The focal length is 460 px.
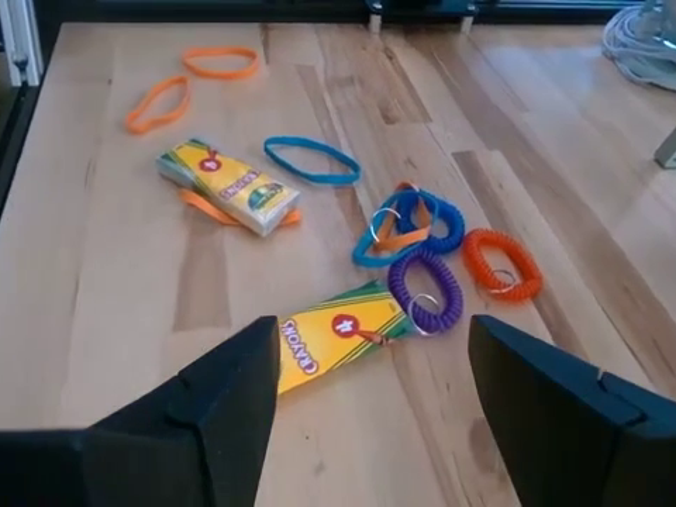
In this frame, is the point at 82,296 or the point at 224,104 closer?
the point at 82,296

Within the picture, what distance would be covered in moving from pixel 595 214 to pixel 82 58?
1.468 ft

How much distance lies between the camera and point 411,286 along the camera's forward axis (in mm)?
278

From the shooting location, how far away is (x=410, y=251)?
0.943ft

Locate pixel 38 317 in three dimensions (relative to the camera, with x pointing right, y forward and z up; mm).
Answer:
(-160, 243, -34)

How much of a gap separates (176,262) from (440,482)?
188mm

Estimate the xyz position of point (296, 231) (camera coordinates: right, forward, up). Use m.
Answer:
(-0.027, 0.299, 0.014)

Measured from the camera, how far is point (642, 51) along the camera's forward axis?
1.545 feet

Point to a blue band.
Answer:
[309,161]

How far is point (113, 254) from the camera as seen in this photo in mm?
273

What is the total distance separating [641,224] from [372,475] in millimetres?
277

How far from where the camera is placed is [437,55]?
468 millimetres

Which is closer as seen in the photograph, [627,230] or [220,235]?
[220,235]

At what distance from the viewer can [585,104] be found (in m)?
0.437

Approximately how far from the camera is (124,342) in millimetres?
239

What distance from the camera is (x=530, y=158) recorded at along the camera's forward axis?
0.375 meters

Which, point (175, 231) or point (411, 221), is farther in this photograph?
point (411, 221)

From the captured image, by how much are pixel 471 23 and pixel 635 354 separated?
1.301ft
